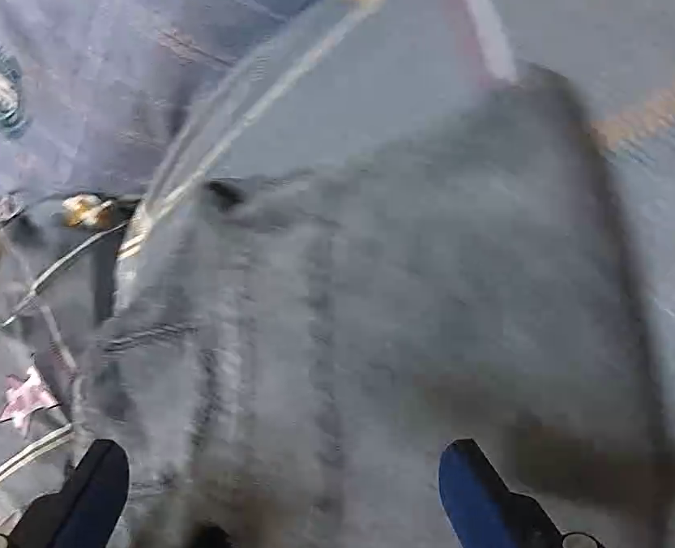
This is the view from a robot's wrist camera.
Can you tell me which is farther away, the spot at pixel (290, 254) or the spot at pixel (320, 460)? Answer in a sentence.
Answer:
Out of the spot at pixel (290, 254) and the spot at pixel (320, 460), the one further from the camera is the spot at pixel (290, 254).
the depth at the spot at pixel (446, 433) (cm)? Answer in a sentence.
Answer:
The depth of the spot at pixel (446, 433) is 15.0 cm.
What is the depth value of the spot at pixel (532, 400) (cm)? Answer in a sentence.
Answer:
Along the camera's viewing axis, the spot at pixel (532, 400) is 13.5 cm out.
The spot at pixel (241, 502) and the spot at pixel (532, 400): distance (cm)? Answer in a sentence.
Answer:
From the spot at pixel (241, 502) to the spot at pixel (532, 400) it is 14.2 cm.
What is the depth value of the spot at pixel (348, 62) (cm)? Answer in a sentence.
Answer:
Along the camera's viewing axis, the spot at pixel (348, 62) is 29.6 cm out.
Is the spot at pixel (202, 144) out past 20 cm from the camera? Answer yes or no.
Answer:
Yes
So how far is the spot at pixel (348, 62) from the spot at pixel (202, 144) (cm)? Answer in a sentence.
Answer:
As the crow flies, the spot at pixel (348, 62) to the spot at pixel (202, 144) is 23.2 cm.
